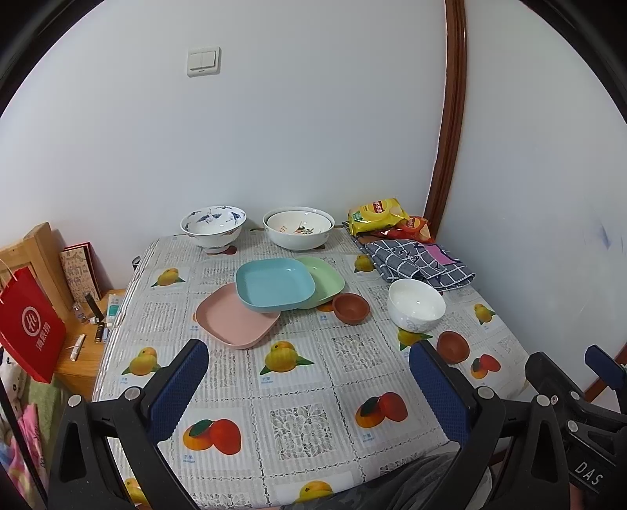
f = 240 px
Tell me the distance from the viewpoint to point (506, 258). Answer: About 21.4 inches.
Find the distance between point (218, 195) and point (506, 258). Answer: Close to 35.0 inches.
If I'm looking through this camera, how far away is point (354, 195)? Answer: It's 30.0 inches away.
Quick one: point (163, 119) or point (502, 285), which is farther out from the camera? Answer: The more distant is point (502, 285).
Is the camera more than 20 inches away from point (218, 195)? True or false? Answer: true
